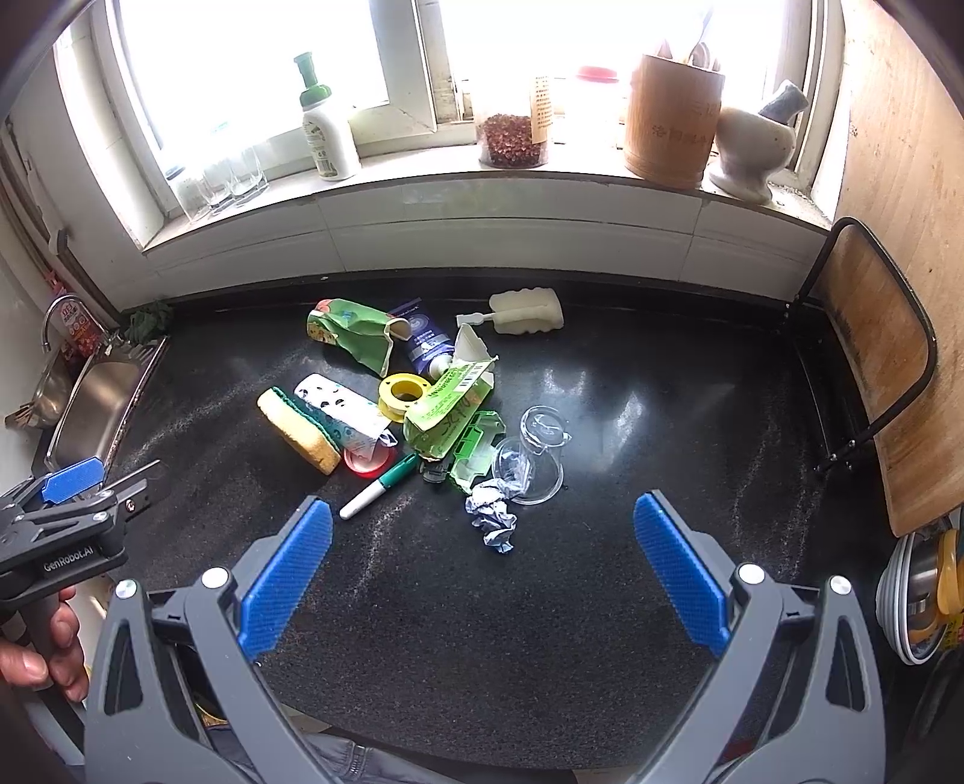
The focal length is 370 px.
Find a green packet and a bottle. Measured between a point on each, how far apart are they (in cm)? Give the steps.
Green packet: at (440, 415), depth ≈ 31.8 cm
Bottle: at (326, 126), depth ≈ 30.4 cm
Difference across the image ≈ 34.6 cm
Depth difference = 31.8 - 30.4 = 1.4 cm
Total distance = √(difference across the image² + depth difference²) = √(34.6² + 1.4²) = 34.6 cm
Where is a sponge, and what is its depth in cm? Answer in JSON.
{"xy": [302, 431], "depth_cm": 31.5}
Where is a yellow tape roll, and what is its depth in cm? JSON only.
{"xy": [399, 390], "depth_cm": 38.4}
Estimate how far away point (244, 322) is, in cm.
51.3
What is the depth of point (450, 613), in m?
0.279
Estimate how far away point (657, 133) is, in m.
0.259
